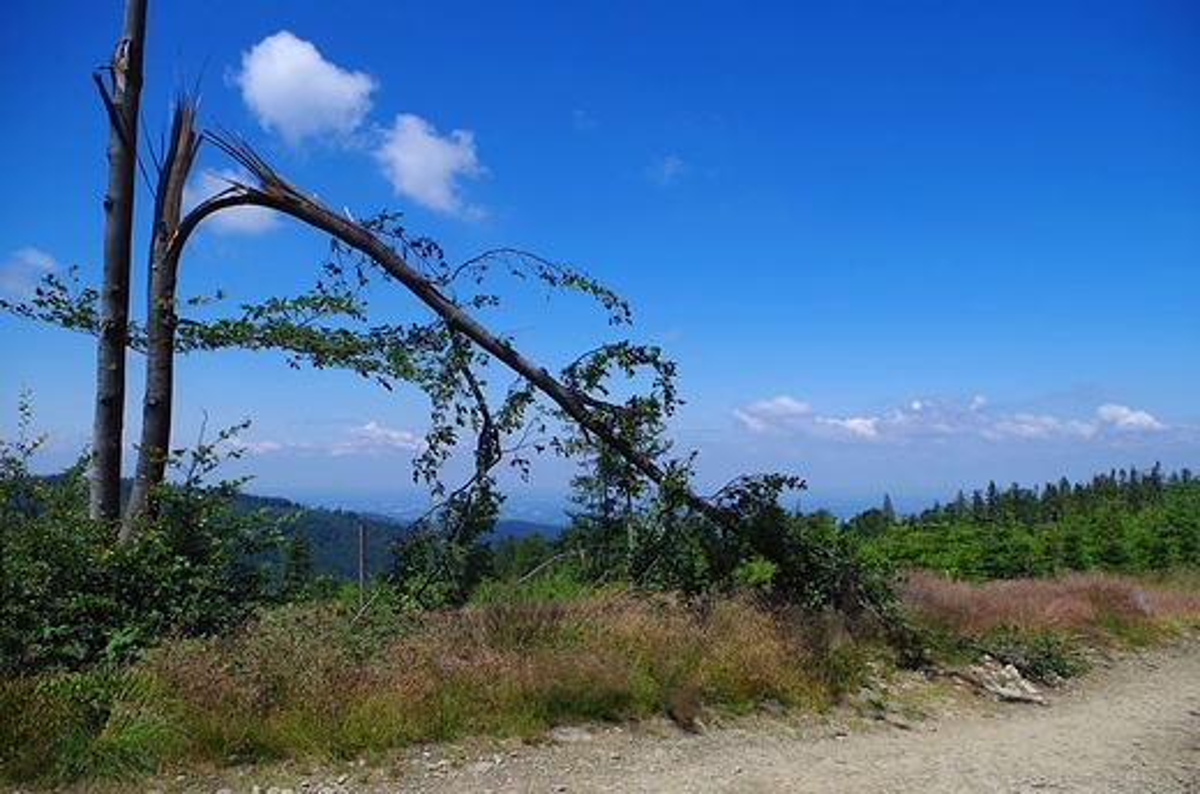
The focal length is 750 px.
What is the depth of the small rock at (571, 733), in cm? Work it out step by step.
Edges: (549, 734), (592, 734)
Real size ≈ 36.6 cm
Size in pixels = 592 - 549 = 43 px
Distance from the camera = focal length × real size / size in pixels = 750 × 36.6 / 43 = 638.4 cm
